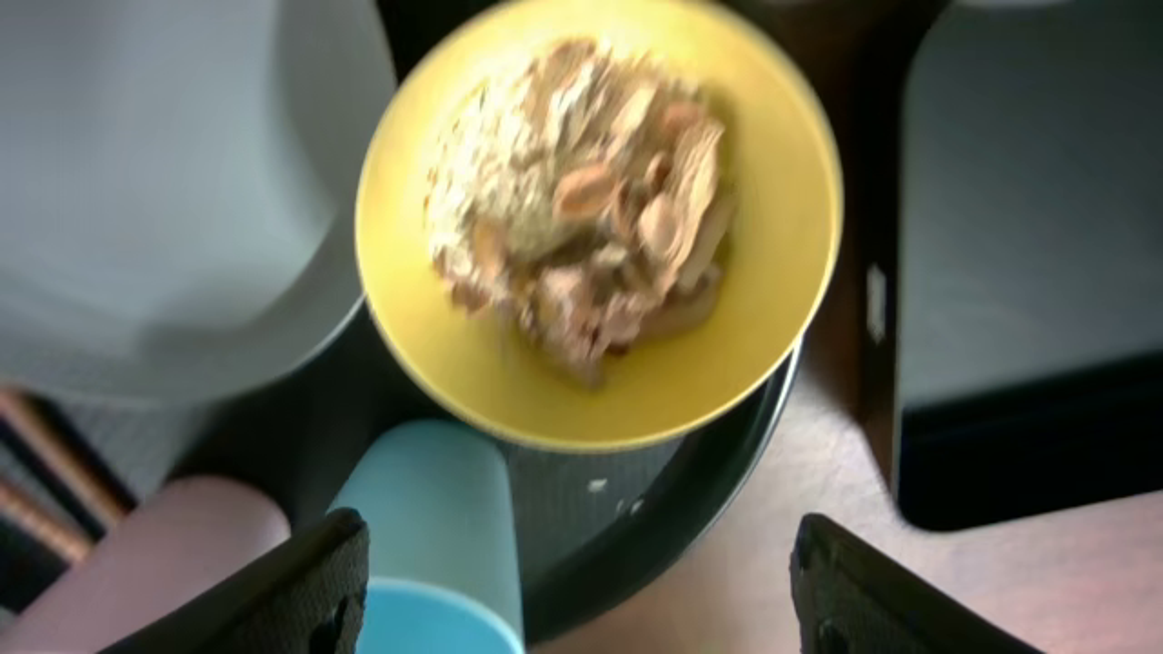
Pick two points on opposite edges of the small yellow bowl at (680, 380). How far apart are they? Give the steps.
Actual size ≈ 11.7 cm
Edge pixels: (357, 225), (840, 225)
Apparent size = 840 − 357 = 483 px
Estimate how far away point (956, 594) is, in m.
0.300
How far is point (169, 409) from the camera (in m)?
0.220
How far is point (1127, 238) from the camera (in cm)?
20.7
